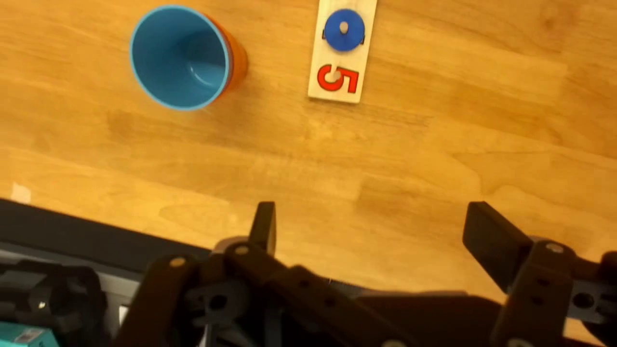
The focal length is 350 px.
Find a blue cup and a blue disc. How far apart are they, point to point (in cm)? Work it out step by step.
Blue cup: pixel (175, 57), depth ~ 34.7 cm
Blue disc: pixel (338, 42), depth ~ 34.0 cm
Offset across the image ~ 15.9 cm
Depth offset = 34.7 - 34.0 = 0.7 cm
Distance = sqrt(offset across the image**2 + depth offset**2) = sqrt(15.9**2 + 0.7**2) = 15.9 cm
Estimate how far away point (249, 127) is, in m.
0.39
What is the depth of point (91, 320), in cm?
83.6
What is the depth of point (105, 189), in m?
0.43
